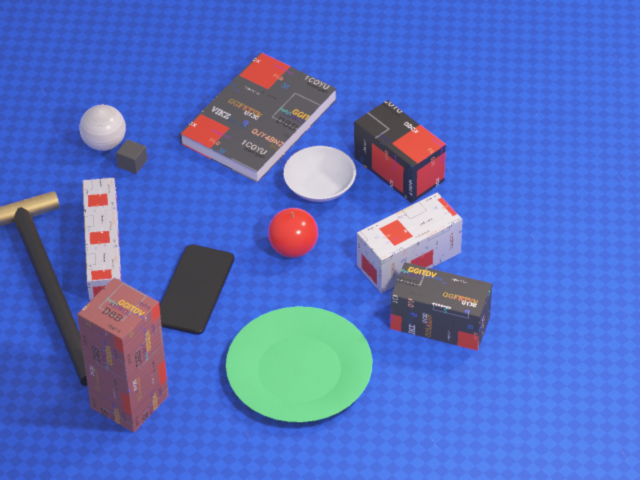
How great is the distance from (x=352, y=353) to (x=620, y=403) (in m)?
0.361

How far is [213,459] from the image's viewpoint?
2.895 m

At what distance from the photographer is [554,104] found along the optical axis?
10.868 feet

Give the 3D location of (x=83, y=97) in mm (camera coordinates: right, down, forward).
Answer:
(-353, -213, 3336)

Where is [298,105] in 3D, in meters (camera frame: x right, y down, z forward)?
(-0.032, -0.198, 3.286)

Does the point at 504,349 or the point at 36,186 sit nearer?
the point at 504,349

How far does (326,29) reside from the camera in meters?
3.426

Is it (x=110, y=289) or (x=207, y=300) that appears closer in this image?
(x=110, y=289)

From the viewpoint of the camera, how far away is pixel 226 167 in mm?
3237

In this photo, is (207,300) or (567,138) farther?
(567,138)

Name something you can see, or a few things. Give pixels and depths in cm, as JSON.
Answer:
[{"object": "phone", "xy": [195, 288], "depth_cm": 307.6}]

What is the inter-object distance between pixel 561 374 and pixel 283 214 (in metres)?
0.444

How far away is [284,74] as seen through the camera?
10.922 ft

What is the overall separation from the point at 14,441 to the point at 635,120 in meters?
1.037

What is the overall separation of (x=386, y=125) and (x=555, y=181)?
0.258 meters

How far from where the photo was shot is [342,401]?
2.937 meters

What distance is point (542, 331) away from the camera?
302.8 centimetres

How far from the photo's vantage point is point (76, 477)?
2.879m
